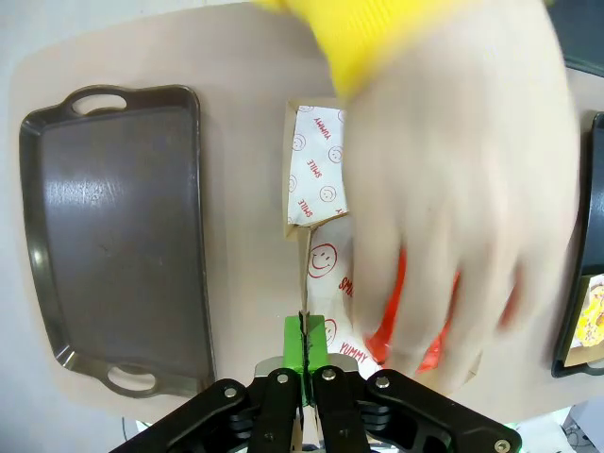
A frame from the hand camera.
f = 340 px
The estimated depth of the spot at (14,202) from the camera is 38.9 centimetres.
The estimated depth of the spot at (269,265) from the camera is 38.8 centimetres.
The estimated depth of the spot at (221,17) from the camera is 32.9 centimetres.
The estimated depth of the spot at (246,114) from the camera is 35.2 centimetres.
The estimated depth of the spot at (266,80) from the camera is 34.4 centimetres.
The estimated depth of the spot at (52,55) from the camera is 34.1 centimetres.
